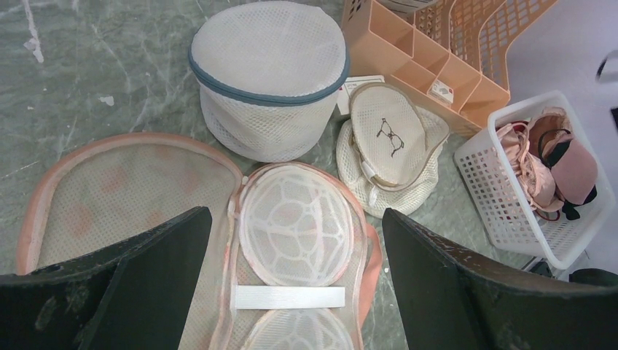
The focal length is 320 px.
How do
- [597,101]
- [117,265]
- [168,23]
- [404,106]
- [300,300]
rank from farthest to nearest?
[597,101], [404,106], [168,23], [300,300], [117,265]

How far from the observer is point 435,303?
88mm

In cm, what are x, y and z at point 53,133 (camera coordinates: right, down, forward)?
(-24.1, -4.1, 29.5)

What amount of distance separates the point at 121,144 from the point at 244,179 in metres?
0.129

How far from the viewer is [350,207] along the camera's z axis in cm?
40.8

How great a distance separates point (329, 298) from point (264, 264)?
88 mm

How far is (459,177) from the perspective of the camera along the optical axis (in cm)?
57.5

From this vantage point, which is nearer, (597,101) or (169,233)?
(169,233)

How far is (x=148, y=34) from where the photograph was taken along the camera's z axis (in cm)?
36.6

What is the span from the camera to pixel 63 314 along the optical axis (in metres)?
0.061

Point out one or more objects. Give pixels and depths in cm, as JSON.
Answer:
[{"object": "laundry bag", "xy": [131, 189], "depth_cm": 31.3}]

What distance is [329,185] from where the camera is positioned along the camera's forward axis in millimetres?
404

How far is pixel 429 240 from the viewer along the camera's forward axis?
101 mm

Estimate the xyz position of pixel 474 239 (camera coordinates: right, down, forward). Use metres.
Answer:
(0.293, 0.110, 0.549)

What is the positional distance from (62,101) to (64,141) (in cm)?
4.1

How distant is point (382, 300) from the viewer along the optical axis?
42.3 cm

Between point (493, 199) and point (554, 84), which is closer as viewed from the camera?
point (493, 199)

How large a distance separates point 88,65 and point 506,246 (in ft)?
2.151
